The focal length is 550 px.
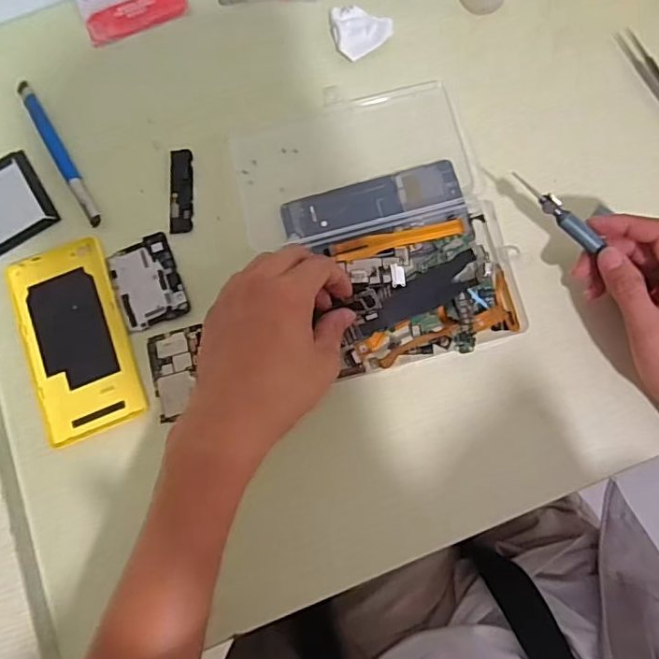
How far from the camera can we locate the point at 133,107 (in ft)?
1.41

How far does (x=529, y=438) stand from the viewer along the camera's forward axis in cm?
38.4

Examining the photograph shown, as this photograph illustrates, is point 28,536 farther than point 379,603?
No

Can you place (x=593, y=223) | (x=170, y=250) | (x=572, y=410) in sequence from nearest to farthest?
(x=593, y=223)
(x=572, y=410)
(x=170, y=250)

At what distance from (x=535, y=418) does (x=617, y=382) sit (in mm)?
65

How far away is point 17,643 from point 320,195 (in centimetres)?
34.9

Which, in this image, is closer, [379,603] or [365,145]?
[365,145]

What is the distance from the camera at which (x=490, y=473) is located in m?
0.39

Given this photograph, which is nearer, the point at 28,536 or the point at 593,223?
the point at 593,223

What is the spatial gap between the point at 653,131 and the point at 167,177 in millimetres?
380

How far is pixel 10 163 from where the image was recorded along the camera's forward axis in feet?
1.41

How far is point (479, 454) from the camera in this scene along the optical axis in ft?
1.27

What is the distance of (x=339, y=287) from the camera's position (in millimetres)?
371

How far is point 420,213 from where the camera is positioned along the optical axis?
39.8cm

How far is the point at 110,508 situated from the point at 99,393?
7.8 cm

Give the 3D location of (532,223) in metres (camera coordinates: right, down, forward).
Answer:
(0.153, -0.080, 0.397)

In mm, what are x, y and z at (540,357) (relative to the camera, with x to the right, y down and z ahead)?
(149, 19, 382)

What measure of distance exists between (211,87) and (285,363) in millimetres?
253

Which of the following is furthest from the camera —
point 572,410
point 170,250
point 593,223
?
point 170,250

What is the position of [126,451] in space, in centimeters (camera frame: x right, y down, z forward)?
(-13.8, 8.2, 40.5)

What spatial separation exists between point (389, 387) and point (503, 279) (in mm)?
113

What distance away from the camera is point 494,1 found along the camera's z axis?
15.95 inches

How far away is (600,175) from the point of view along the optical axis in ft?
1.31
